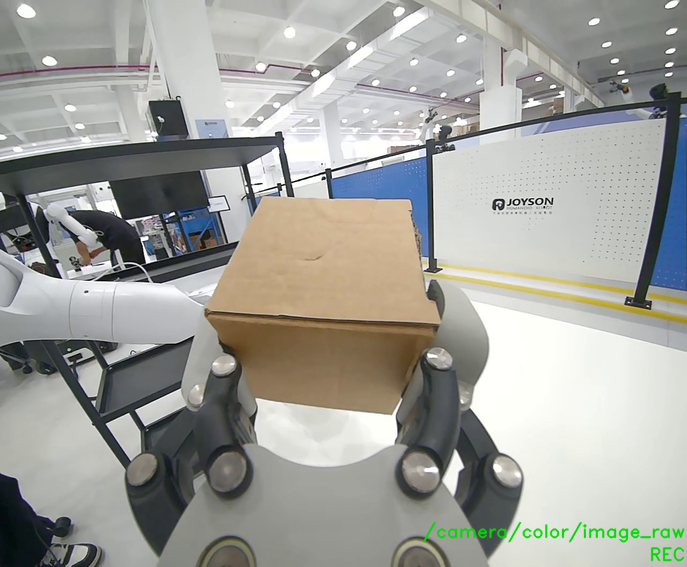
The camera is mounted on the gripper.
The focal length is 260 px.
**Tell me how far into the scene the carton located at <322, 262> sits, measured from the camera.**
10 centimeters

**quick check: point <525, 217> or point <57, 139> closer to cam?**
point <525, 217>

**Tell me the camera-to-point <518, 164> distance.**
152 centimeters

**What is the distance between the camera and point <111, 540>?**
75 centimeters

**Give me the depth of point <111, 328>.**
32 centimeters

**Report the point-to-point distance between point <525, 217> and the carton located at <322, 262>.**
206 centimeters

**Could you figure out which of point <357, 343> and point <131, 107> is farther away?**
point <131, 107>

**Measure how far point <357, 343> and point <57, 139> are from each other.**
620 centimeters

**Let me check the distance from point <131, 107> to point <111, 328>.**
510 centimeters

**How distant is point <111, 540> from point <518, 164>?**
254 centimeters

